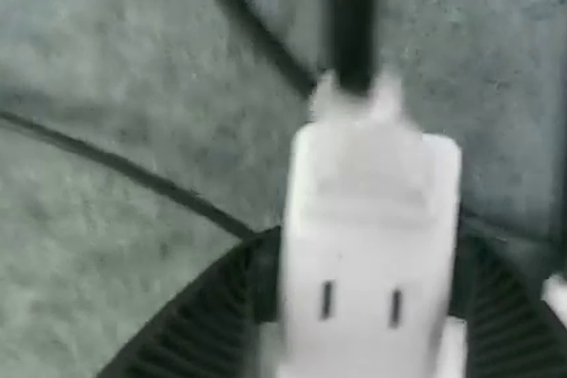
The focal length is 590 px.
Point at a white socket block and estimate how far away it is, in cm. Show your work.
Position in the image: (366, 219)
Endpoints: (282, 247), (451, 265)
Size in pixels = sqrt((451 - 282)**2 + (265 - 247)**2) = 170 px
True size ~ 3.2 cm
Depth = focal length * true size / size in pixels = 590 * 3.2 / 170 = 11.1 cm
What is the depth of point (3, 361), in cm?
14.7
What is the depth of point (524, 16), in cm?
13.4
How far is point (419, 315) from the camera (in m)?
0.111
